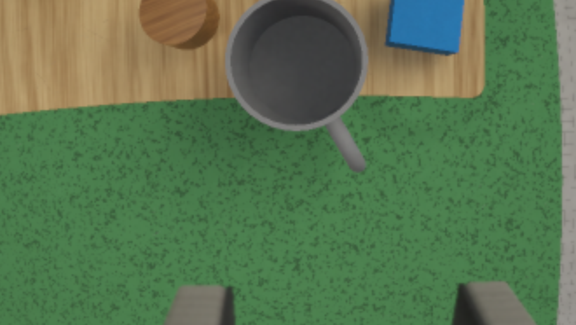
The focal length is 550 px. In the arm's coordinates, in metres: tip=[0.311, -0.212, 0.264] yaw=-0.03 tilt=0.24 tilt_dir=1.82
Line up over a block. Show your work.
Block: pixel (425, 21)
Where the gripper would land: (331, 154)
Offset right in the picture ≈ 0.057 m
Offset up in the picture ≈ 0.089 m
Picture right, in the arm's axes = (cos(yaw), sin(yaw)) = (cos(-0.03), sin(-0.03)) = (1.000, -0.030)
Picture up, in the arm's axes = (-sin(yaw), cos(yaw)) = (0.030, 1.000)
Move = offset right * picture right + offset up * picture up = 0.057 * (1.000, -0.030) + 0.089 * (0.030, 1.000) = (0.060, 0.087) m
Target = tip + move = (0.311, -0.212) + (0.060, 0.087) = (0.371, -0.125) m
Distance to move = sqrt(0.060^2 + 0.087^2) = 0.106 m
Lined up to begin with (within 0.02 m)? 0.106 >= 0.02, so no
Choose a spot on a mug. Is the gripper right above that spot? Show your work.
Mug: pixel (299, 65)
Where the gripper would land: (331, 154)
Offset right in the picture ≈ -0.023 m
Offset up in the picture ≈ 0.061 m
Picture right, in the arm's axes = (cos(yaw), sin(yaw)) = (cos(-0.03), sin(-0.03)) = (1.000, -0.030)
Picture up, in the arm's axes = (-sin(yaw), cos(yaw)) = (0.030, 1.000)
Move = offset right * picture right + offset up * picture up = -0.023 * (1.000, -0.030) + 0.061 * (0.030, 1.000) = (-0.021, 0.062) m
Target = tip + move = (0.311, -0.212) + (-0.021, 0.062) = (0.290, -0.150) m
Distance to move = sqrt((-0.021)^2 + 0.062^2) = 0.065 m
Lined up (within 0.02 m)? 0.065 >= 0.02, so no
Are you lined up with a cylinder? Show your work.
Cylinder: pixel (178, 13)
Where the gripper would land: (331, 154)
Offset right in the picture ≈ -0.095 m
Offset up in the picture ≈ 0.094 m
Picture right, in the arm's axes = (cos(yaw), sin(yaw)) = (cos(-0.03), sin(-0.03)) = (1.000, -0.030)
Picture up, in the arm's axes = (-sin(yaw), cos(yaw)) = (0.030, 1.000)
Move = offset right * picture right + offset up * picture up = -0.095 * (1.000, -0.030) + 0.094 * (0.030, 1.000) = (-0.092, 0.097) m
Target = tip + move = (0.311, -0.212) + (-0.092, 0.097) = (0.219, -0.115) m
Distance to move = sqrt((-0.092)^2 + 0.097^2) = 0.134 m
Lined up (within 0.02 m)? 0.134 >= 0.02, so no
